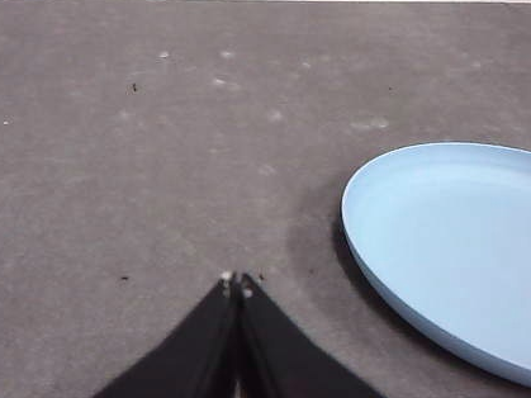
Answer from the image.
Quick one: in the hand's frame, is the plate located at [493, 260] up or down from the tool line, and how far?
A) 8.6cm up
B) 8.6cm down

B

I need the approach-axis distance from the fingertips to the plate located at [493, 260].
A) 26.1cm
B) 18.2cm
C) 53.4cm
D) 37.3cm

B

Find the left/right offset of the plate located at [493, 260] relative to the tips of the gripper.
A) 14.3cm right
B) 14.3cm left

A

